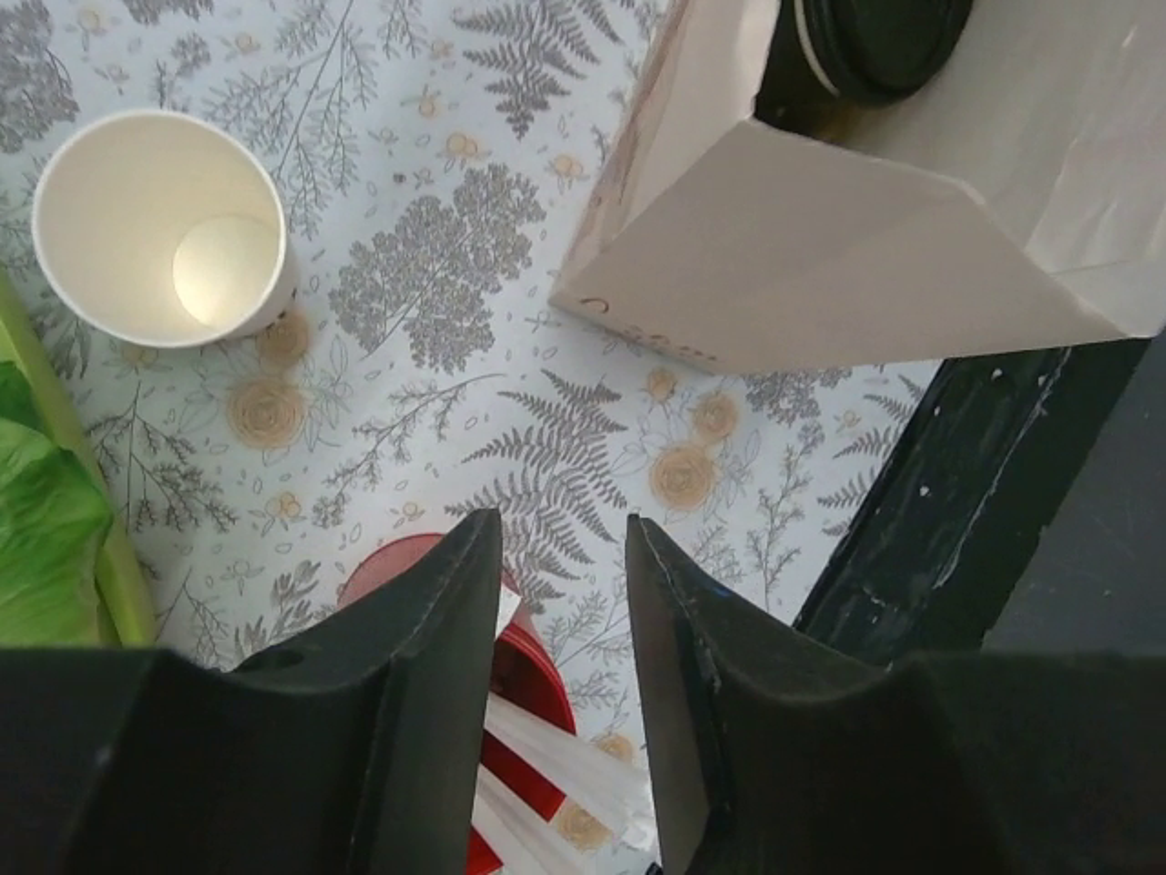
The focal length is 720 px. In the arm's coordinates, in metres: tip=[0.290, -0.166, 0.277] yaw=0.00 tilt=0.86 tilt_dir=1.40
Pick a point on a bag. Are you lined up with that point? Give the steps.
Bag: at (857, 256)
Going straight down, the gripper lands at: (475, 458)
Offset right in the picture ~ 0.085 m
Offset up in the picture ~ 0.067 m
Picture right, in the arm's axes = (cos(yaw), sin(yaw)) = (cos(0.00), sin(0.00)) = (1.000, 0.000)
Picture up, in the arm's axes = (-sin(yaw), cos(yaw)) = (0.000, 1.000)
Move = offset right * picture right + offset up * picture up = 0.085 * (1.000, 0.000) + 0.067 * (0.000, 1.000) = (0.085, 0.067) m
Goal = tip + move = (0.290, -0.166) + (0.085, 0.067) = (0.375, -0.099) m
Distance to move = sqrt(0.085**2 + 0.067**2) = 0.108 m
Lined up (within 0.02 m)? 0.108 >= 0.02, so no
